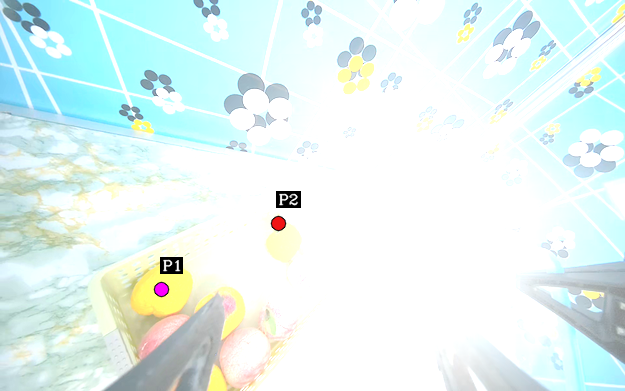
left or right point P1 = left
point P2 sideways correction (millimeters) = left: 88
